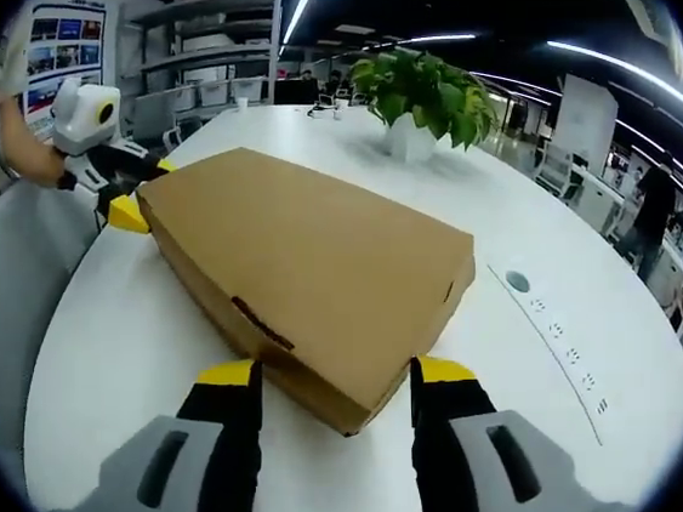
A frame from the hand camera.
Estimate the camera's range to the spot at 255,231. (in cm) 16.0cm
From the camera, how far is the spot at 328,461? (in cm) 12.6cm
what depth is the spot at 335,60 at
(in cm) 520.7cm
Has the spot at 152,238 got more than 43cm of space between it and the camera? nope
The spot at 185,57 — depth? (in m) 1.358m
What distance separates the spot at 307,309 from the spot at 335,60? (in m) 7.207m
